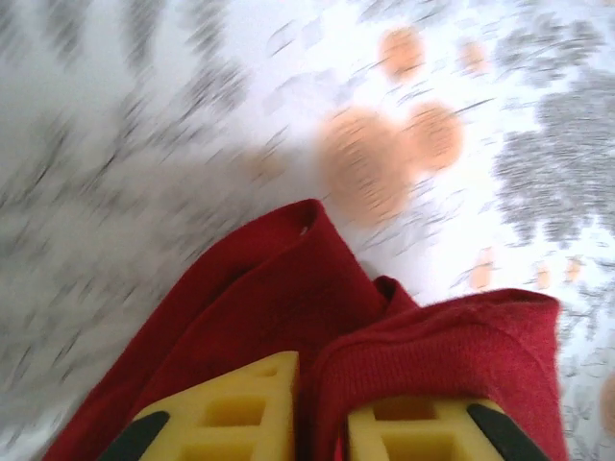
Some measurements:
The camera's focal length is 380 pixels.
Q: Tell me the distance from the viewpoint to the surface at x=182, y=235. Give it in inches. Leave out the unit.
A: 4.5
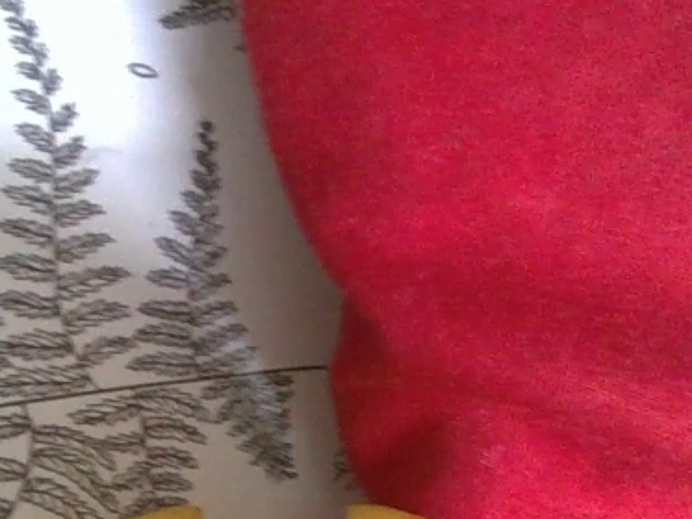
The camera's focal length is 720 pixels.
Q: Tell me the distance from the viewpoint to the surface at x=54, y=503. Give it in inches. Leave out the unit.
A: 3.3
